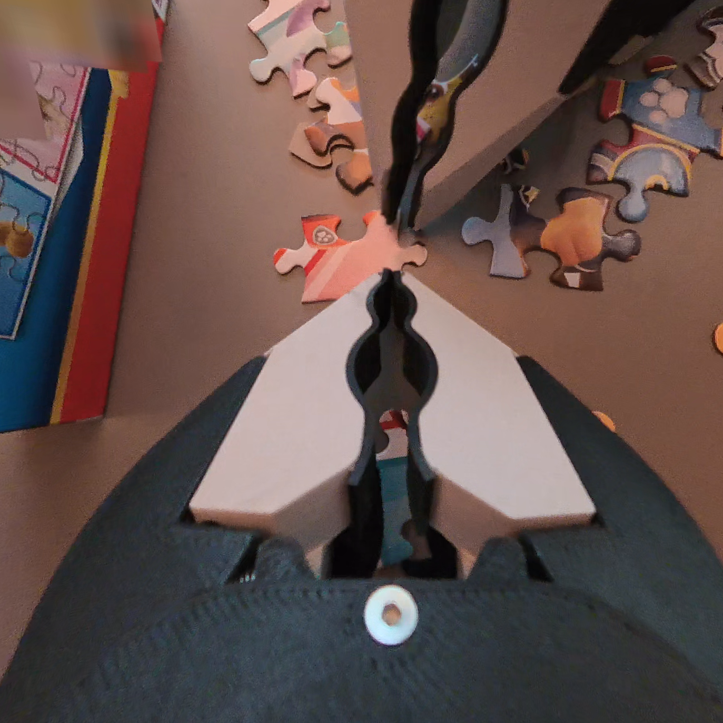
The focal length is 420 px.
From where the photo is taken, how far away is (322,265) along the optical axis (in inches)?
6.22

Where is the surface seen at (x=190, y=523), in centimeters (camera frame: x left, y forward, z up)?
(2.5, 6.8, -2.4)

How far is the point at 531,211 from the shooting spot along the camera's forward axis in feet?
0.47

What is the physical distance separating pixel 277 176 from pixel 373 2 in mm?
76

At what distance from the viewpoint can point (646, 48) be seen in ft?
0.44

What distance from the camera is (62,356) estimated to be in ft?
0.50

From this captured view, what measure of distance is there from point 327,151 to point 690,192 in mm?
130

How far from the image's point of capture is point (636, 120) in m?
0.13

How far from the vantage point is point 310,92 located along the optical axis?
15.9 centimetres

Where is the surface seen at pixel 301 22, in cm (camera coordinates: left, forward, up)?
(2.3, 15.9, 13.5)

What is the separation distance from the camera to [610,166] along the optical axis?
0.14 metres

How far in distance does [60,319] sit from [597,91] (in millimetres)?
201

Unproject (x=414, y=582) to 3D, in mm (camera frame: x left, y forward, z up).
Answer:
(-7, 55, -27)

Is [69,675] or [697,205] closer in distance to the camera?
[69,675]

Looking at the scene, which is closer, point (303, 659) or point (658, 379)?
point (303, 659)

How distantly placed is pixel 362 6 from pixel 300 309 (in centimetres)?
9.5

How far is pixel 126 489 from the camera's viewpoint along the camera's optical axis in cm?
7.3

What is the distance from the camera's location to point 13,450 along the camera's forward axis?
0.18 metres

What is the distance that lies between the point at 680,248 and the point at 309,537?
0.482ft

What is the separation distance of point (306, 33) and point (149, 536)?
18.0cm
